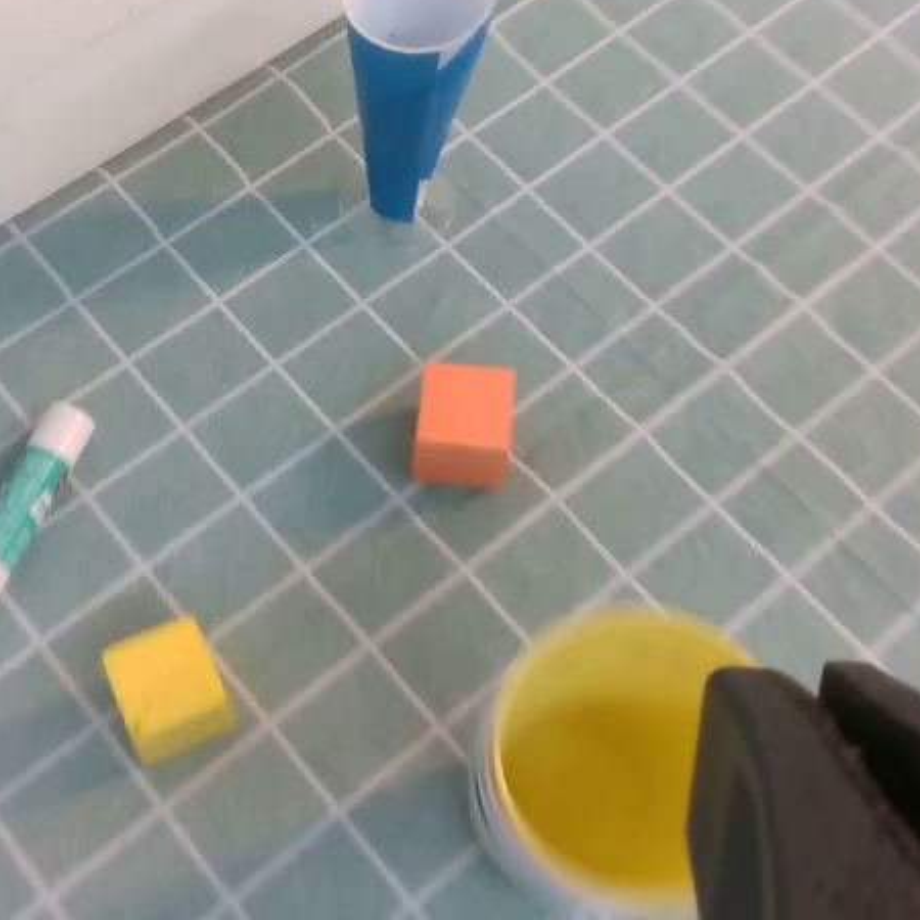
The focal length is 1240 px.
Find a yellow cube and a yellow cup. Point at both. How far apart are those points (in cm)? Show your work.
Yellow cube: pixel (168, 690), depth ≈ 42.4 cm
Yellow cup: pixel (581, 771), depth ≈ 43.4 cm
Offset in the image plane ≈ 14.6 cm
Depth offset = 43.4 − 42.4 = 1.0 cm
Straight-line distance = √(offset in the image plane² + depth offset²) = √(14.6² + 1.0²) = 14.6 cm
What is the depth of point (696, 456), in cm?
50.7
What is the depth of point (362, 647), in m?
0.47
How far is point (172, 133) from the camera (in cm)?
57.4
